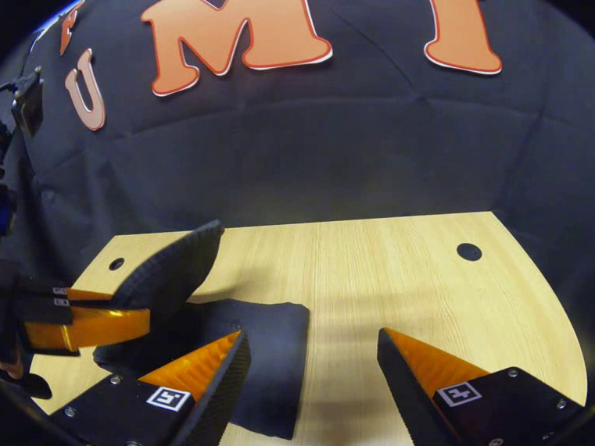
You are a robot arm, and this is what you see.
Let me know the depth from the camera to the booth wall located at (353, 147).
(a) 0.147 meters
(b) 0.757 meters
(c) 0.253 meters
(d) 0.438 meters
d
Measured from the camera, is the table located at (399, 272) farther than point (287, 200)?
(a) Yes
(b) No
b
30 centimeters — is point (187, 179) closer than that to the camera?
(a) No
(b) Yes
a
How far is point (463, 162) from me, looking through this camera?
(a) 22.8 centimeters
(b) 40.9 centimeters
b
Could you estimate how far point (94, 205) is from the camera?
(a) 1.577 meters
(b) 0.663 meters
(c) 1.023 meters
b
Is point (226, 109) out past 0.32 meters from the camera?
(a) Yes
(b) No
a
